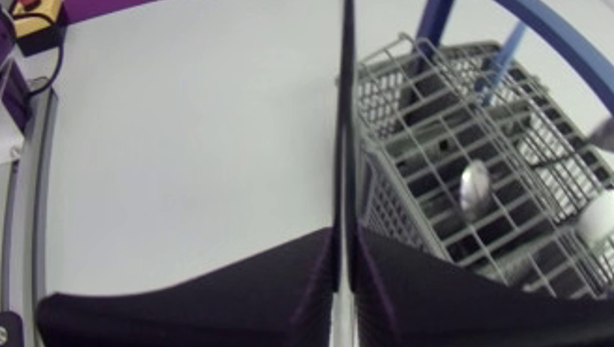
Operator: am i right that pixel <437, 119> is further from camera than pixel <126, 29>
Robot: nope
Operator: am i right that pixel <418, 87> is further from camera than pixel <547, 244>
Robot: yep
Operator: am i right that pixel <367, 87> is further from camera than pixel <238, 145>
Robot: nope
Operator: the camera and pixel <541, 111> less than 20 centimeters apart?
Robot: nope
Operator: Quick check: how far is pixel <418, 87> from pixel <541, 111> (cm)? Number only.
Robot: 9.2
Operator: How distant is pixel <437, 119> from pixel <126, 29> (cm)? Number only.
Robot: 45.2
